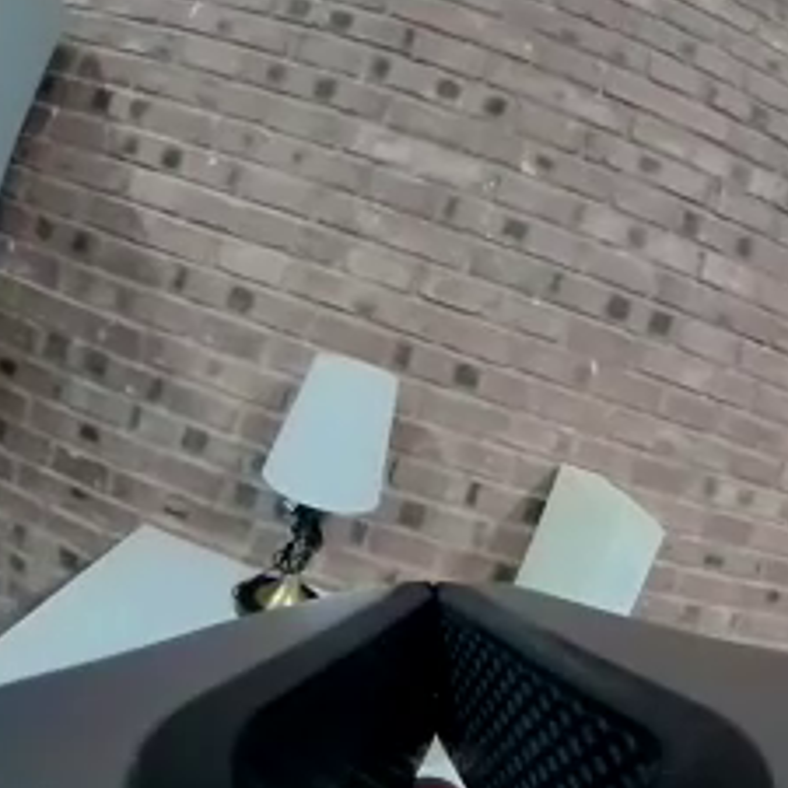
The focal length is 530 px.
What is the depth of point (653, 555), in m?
0.575
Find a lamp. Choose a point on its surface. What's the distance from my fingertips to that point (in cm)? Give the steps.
Where the fingertips would meet: at (484, 565), depth: about 11.0 cm
Lamp: at (323, 467), depth: about 62.3 cm
Ahead = object depth - fingertip depth = 62.3 - 11.0 = 51.3 cm
Right of the fingertips: about -16.0 cm
Down from the fingertips: about 12.3 cm
Distance = sqrt(ahead^2 + right^2 + down^2) = sqrt(51.3^2 + (-16.0)^2 + 12.3^2) = 55.1 cm
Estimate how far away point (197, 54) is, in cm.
76.8
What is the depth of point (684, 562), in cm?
85.0
